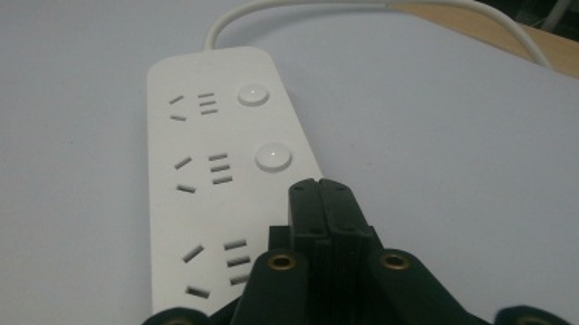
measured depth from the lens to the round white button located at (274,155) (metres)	0.139
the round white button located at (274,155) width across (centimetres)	1.4
